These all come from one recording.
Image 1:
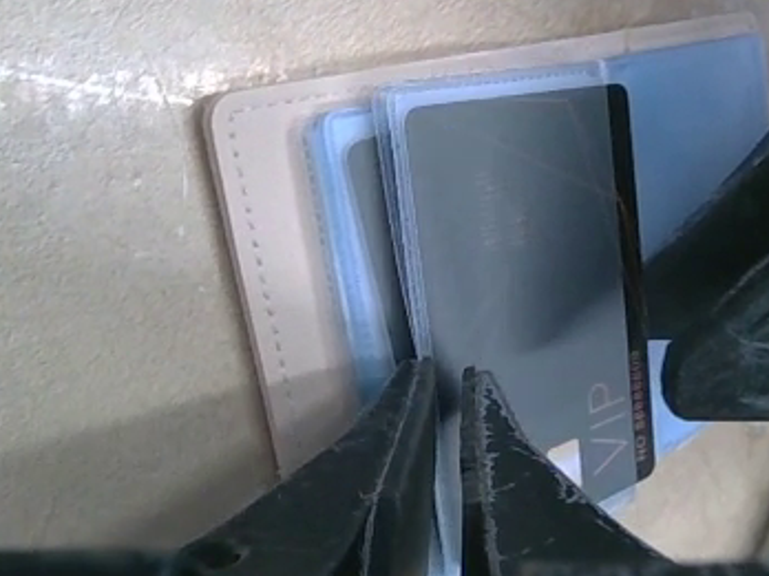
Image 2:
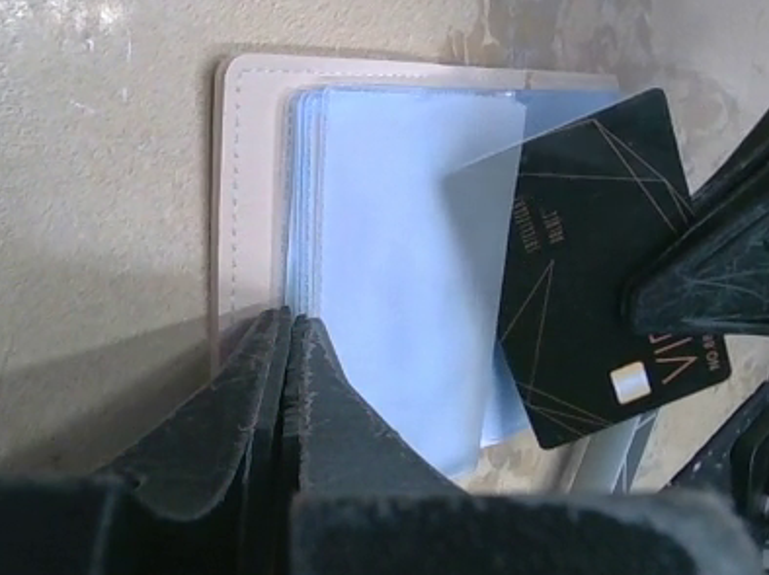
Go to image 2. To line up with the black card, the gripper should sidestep right.
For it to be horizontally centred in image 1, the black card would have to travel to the left.
